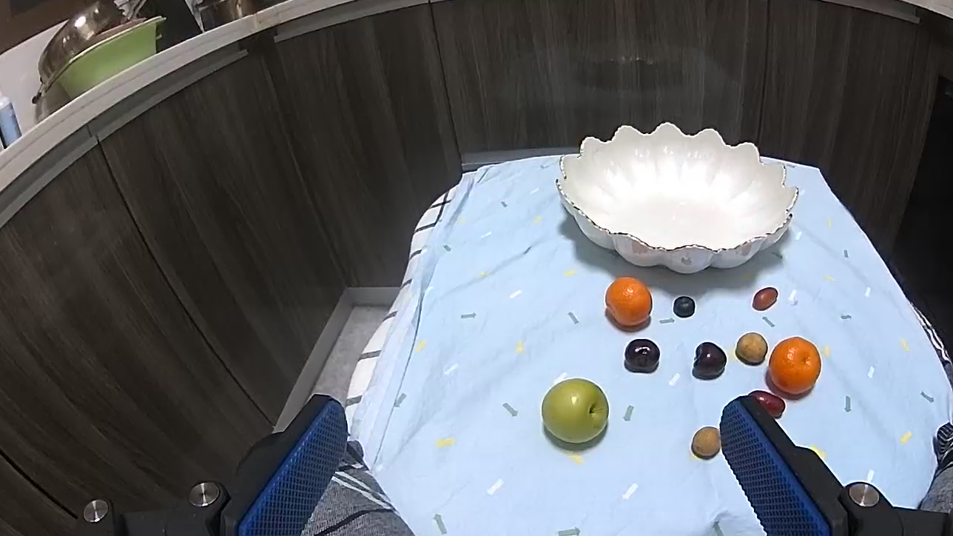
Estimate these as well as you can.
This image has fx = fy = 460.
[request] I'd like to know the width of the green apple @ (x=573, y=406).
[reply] 48 mm
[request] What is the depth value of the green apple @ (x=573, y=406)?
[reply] 309 mm
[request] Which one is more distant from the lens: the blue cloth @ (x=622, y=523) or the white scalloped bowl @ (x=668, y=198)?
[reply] the white scalloped bowl
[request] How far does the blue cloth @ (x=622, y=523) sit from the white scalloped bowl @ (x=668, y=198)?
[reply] 420 mm
